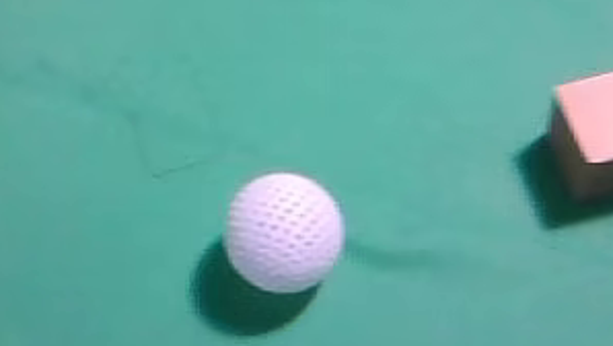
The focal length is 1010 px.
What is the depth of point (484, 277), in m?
0.355
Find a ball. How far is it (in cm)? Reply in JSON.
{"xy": [286, 231], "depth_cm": 32.6}
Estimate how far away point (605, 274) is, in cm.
35.1
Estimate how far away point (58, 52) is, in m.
0.420
